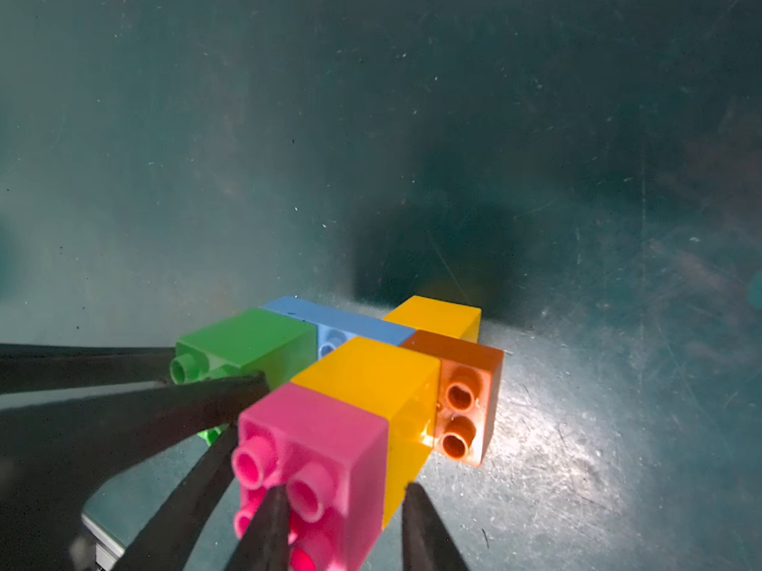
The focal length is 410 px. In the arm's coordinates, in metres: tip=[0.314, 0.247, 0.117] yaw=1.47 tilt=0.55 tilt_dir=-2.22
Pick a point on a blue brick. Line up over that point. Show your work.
Blue brick: at (340, 325)
Where the gripper would land: (334, 513)
Error right in the picture ≈ -0.027 m
Error up in the picture ≈ 0.024 m
Picture right, in the arm's axes = (cos(yaw), sin(yaw)) = (cos(1.47), sin(1.47)) = (0.101, 0.995)
Picture up, in the arm's axes = (-sin(yaw), cos(yaw)) = (-0.995, 0.101)
Move = error right × picture right + error up × picture up = -0.027 × (0.101, 0.995) + 0.024 × (-0.995, 0.101) = (-0.027, -0.024) m
New position = tip + move = (0.314, 0.247) + (-0.027, -0.024) = (0.287, 0.223) m
Length of the move = √((-0.027)² + (-0.024)²) = 0.036 m
Lined up already (within 0.02 m)? 0.036 ≥ 0.02, so no
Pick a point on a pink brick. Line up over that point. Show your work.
Pink brick: at (311, 447)
Where the gripper would land: (334, 513)
Error right in the picture ≈ -0.001 m
Error up in the picture ≈ 0.020 m
Picture right, in the arm's axes = (cos(yaw), sin(yaw)) = (cos(1.47), sin(1.47)) = (0.101, 0.995)
Picture up, in the arm's axes = (-sin(yaw), cos(yaw)) = (-0.995, 0.101)
Move = error right × picture right + error up × picture up = -0.001 × (0.101, 0.995) + 0.020 × (-0.995, 0.101) = (-0.020, 0.001) m
New position = tip + move = (0.314, 0.247) + (-0.020, 0.001) = (0.294, 0.248) m
Length of the move = √((-0.020)² + 0.001²) = 0.02002 m
Lined up already (within 0.02 m)? 0.02002 ≥ 0.02, so no
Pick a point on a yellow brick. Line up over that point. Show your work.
Yellow brick: at (430, 316)
Where the gripper would land: (334, 513)
Error right in the picture ≈ -0.001 m
Error up in the picture ≈ 0.025 m
Picture right, in the arm's axes = (cos(yaw), sin(yaw)) = (cos(1.47), sin(1.47)) = (0.101, 0.995)
Picture up, in the arm's axes = (-sin(yaw), cos(yaw)) = (-0.995, 0.101)
Move = error right × picture right + error up × picture up = -0.001 × (0.101, 0.995) + 0.025 × (-0.995, 0.101) = (-0.025, 0.002) m
New position = tip + move = (0.314, 0.247) + (-0.025, 0.002) = (0.289, 0.249) m
Length of the move = √((-0.025)² + 0.002²) = 0.025 m
Lined up already (within 0.02 m)? 0.025 ≥ 0.02, so no
